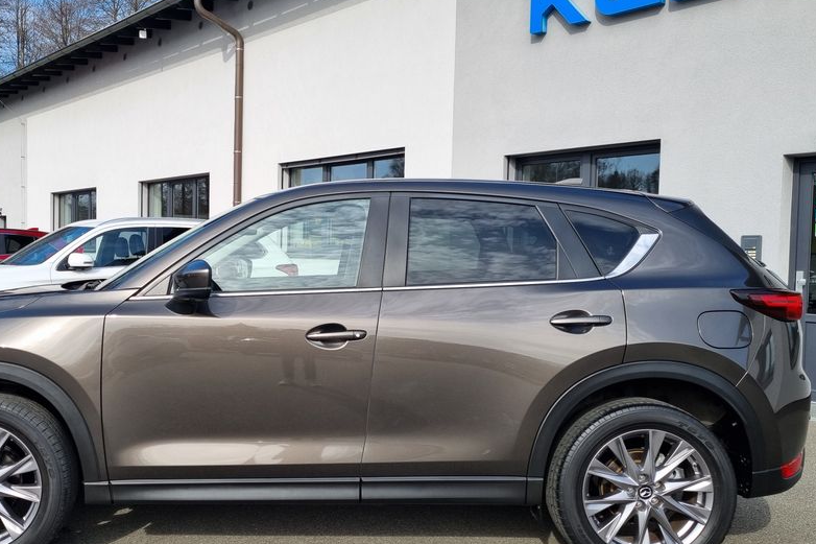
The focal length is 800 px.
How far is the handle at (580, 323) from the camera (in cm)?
323.4
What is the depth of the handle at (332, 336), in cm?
320.2
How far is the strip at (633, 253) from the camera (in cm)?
333.0
